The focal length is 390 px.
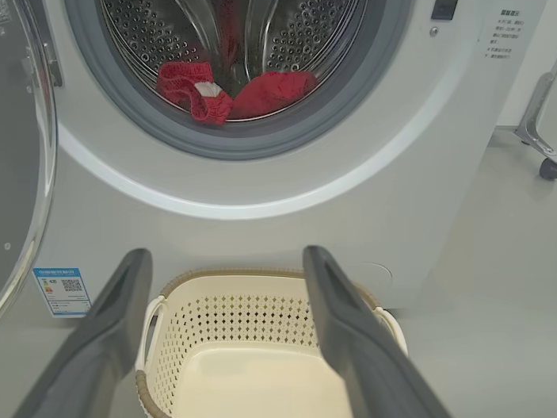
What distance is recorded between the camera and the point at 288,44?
48.2cm

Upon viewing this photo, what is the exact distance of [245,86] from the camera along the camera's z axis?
486 millimetres

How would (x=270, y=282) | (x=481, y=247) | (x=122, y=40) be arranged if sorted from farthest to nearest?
(x=481, y=247), (x=270, y=282), (x=122, y=40)

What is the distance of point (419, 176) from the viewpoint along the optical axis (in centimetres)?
49.3

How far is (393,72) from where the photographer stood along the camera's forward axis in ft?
1.367

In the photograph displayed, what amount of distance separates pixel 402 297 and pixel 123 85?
1.729ft

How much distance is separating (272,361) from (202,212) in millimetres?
238

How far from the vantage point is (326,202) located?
0.505 metres

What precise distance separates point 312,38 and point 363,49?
0.275ft

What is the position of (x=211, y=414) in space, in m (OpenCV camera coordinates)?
(-0.082, 0.258, 0.469)

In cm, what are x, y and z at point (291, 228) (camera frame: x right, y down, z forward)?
(1.7, 2.6, 52.9)

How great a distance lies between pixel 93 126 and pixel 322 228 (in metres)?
0.317

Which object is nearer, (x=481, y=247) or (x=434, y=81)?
(x=434, y=81)

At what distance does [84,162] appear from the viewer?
41.9cm

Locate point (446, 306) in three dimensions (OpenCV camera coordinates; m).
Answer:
(0.306, 0.180, 0.751)

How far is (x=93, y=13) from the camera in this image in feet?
1.134

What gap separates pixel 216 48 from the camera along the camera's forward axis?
0.478 m

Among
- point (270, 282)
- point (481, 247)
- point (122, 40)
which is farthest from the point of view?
point (481, 247)

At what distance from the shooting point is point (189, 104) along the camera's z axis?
426 millimetres

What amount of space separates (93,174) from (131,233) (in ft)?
0.309

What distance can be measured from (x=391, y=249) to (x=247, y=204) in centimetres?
22.7

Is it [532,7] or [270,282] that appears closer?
[532,7]

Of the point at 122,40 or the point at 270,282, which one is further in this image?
the point at 270,282
